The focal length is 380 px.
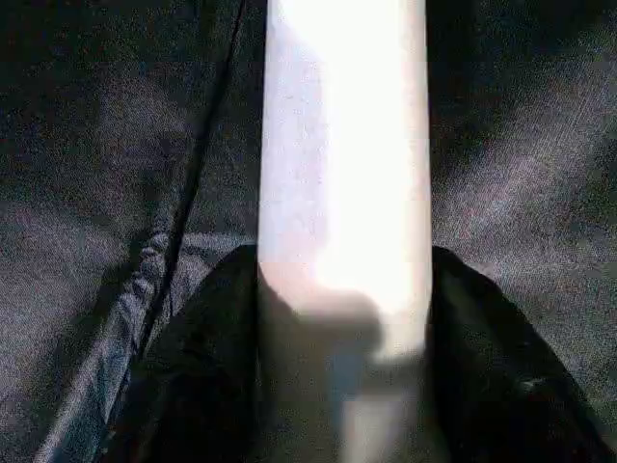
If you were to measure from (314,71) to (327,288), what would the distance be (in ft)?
0.15

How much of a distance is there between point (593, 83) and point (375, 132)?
91 mm

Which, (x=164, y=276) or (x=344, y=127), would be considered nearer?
(x=344, y=127)

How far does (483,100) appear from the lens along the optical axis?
0.404 feet

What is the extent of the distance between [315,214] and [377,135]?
21 millimetres

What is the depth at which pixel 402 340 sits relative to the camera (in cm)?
7.6

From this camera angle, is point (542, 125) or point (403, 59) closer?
point (403, 59)

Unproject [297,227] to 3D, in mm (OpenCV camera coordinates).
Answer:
(-2, -1, 79)

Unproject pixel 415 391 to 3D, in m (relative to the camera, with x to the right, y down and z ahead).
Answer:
(0.022, 0.032, 0.077)

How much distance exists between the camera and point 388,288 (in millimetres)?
76

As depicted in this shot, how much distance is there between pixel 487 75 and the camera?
4.85 inches

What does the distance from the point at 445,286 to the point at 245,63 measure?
0.09 m

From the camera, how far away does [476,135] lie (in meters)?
0.12

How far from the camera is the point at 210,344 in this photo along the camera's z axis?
0.07 metres

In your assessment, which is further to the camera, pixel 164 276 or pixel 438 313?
pixel 164 276

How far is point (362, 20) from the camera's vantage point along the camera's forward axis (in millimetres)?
81

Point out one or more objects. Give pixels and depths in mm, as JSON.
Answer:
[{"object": "tube", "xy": [342, 145], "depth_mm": 78}]

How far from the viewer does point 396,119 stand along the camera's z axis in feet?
0.27
